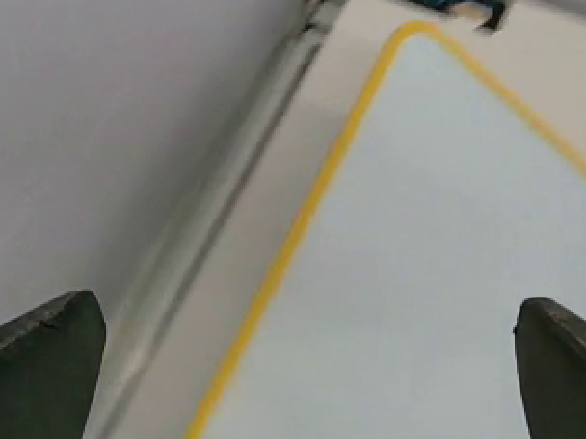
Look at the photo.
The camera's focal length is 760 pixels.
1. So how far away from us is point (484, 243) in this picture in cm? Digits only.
40.0
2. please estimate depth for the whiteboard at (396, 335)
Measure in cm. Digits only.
36.8
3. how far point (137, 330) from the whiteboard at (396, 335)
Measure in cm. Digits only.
22.1
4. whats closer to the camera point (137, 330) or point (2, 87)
point (2, 87)
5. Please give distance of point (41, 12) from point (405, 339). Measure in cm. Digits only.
23.2
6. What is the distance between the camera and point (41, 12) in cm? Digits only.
35.5
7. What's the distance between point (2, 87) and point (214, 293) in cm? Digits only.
20.3
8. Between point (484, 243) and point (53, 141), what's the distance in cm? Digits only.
23.4
